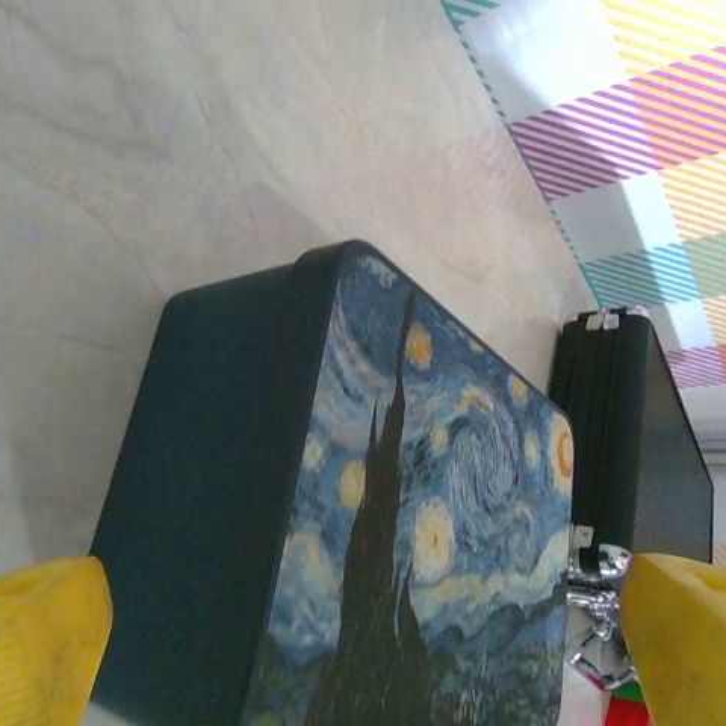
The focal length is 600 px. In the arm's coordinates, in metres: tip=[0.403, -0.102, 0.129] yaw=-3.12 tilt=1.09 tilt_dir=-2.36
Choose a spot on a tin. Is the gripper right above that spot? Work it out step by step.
Tin: at (383, 560)
Going straight down, the gripper lands at: (31, 549)
Gap right in the picture ≈ 0.050 m
Gap up in the picture ≈ -0.002 m
Picture right, in the arm's axes = (cos(yaw), sin(yaw)) = (cos(-3.12), sin(-3.12)) = (-1.000, -0.022)
Picture up, in the arm's axes = (-sin(yaw), cos(yaw)) = (0.022, -1.000)
Move = gap right × picture right + gap up × picture up = 0.050 × (-1.000, -0.022) + (-0.002) × (0.022, -1.000) = (-0.050, 0.001) m
Target = tip + move = (0.403, -0.102) + (-0.050, 0.001) = (0.353, -0.101) m
Distance to move = √((-0.050)² + 0.001²) = 0.050 m
Lined up (within 0.02 m)? 0.050 ≥ 0.02, so no
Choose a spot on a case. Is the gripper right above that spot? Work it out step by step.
Case: at (631, 439)
Going straight down, the gripper lands at: (31, 549)
Gap right in the picture ≈ 0.340 m
Gap up in the picture ≈ 0.045 m
Picture right, in the arm's axes = (cos(yaw), sin(yaw)) = (cos(-3.12), sin(-3.12)) = (-1.000, -0.022)
Picture up, in the arm's axes = (-sin(yaw), cos(yaw)) = (0.022, -1.000)
Move = gap right × picture right + gap up × picture up = 0.340 × (-1.000, -0.022) + 0.045 × (0.022, -1.000) = (-0.339, -0.052) m
Target = tip + move = (0.403, -0.102) + (-0.339, -0.052) = (0.064, -0.154) m
Distance to move = √((-0.339)² + (-0.052)²) = 0.343 m
Lined up (within 0.02 m)? 0.343 ≥ 0.02, so no
